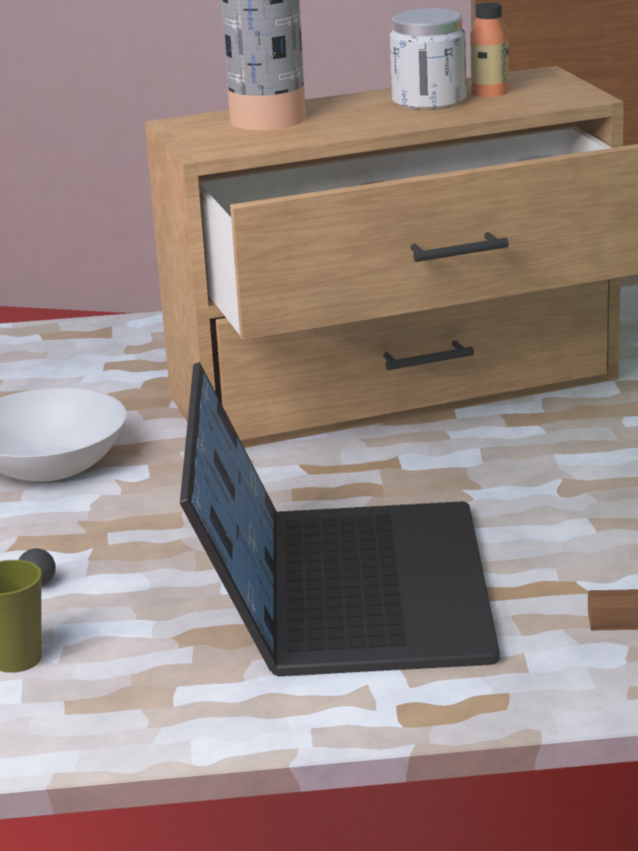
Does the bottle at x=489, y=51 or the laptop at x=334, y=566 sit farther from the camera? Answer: Farther: the bottle
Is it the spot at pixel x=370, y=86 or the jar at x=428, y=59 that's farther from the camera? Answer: The spot at pixel x=370, y=86 is further.
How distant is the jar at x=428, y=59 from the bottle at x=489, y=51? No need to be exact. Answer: They're about 0.1m apart.
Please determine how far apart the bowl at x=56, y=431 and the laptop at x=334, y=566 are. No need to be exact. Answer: 0.5m or so.
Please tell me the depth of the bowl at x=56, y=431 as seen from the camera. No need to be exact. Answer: It's 2.2m away.
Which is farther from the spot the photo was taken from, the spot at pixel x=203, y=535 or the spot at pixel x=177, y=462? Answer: The spot at pixel x=177, y=462 is more distant.
